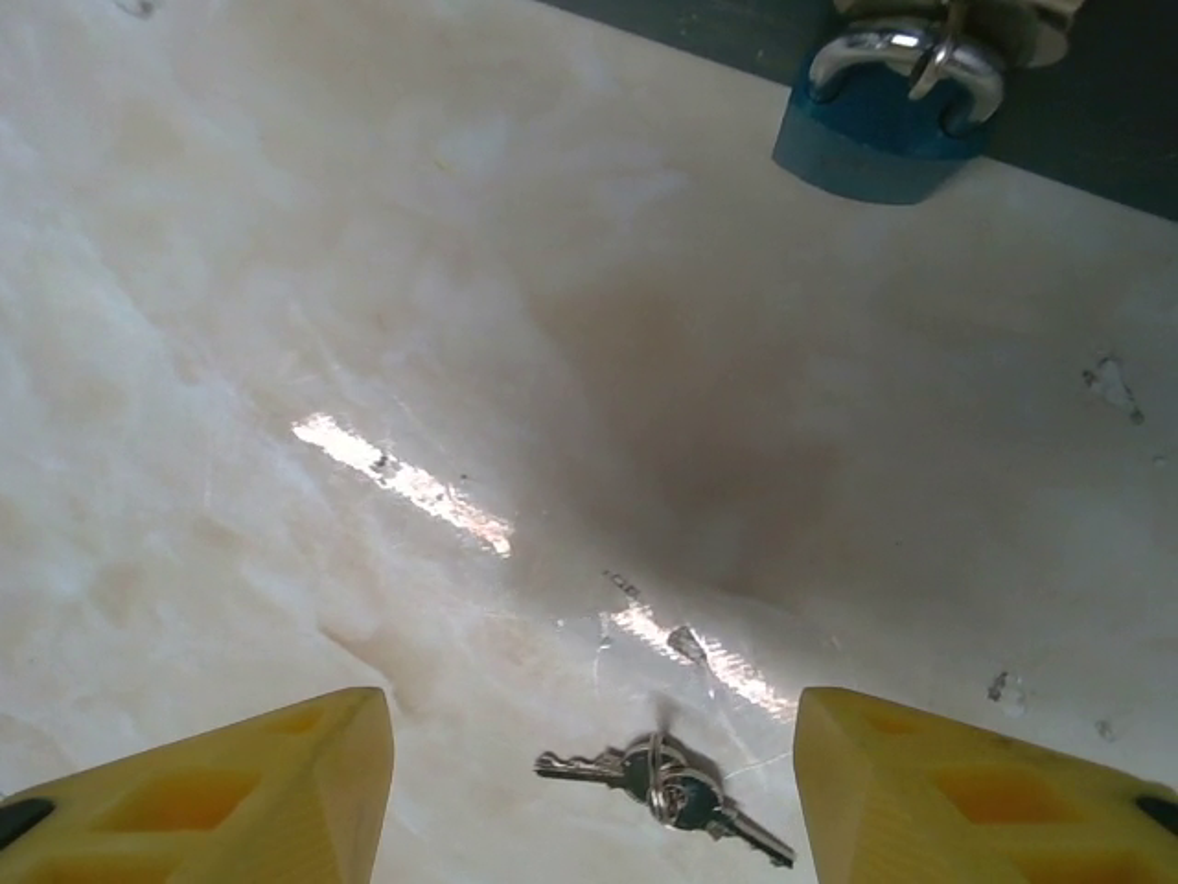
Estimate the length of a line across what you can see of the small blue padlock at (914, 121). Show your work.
Actual size ≈ 2.5 cm
Endpoints: (797, 77), (983, 147)
Size in the image = √((983 - 797)² + (147 - 77)²) = 199 px
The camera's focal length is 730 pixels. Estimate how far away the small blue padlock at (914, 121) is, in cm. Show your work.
Distance from the camera = focal length · actual size / size in the image = 730 · 2.5 / 199 = 9.2 cm
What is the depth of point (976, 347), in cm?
11.5
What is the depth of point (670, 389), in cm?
12.5
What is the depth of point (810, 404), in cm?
12.1
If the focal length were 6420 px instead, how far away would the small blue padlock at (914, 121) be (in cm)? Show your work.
Distance from the camera = focal length · actual size / size in the image = 6420 · 2.5 / 199 = 80.7 cm
